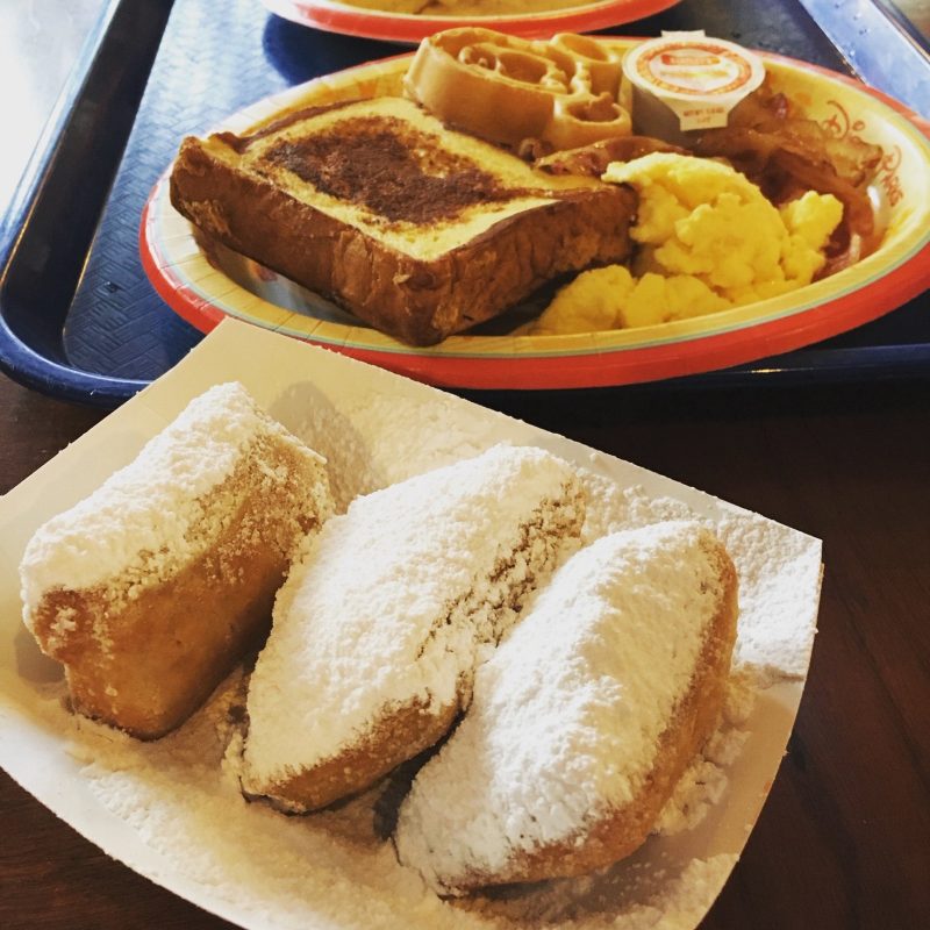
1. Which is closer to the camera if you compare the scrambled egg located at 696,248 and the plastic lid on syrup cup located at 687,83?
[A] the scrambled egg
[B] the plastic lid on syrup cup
A
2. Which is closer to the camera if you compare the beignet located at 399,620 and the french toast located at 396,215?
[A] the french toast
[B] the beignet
B
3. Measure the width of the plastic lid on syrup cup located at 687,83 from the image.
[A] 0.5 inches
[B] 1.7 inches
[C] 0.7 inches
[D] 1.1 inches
B
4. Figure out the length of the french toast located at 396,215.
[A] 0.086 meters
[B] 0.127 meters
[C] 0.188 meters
B
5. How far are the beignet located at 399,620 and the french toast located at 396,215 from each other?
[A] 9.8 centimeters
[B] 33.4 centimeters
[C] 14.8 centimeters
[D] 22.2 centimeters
C
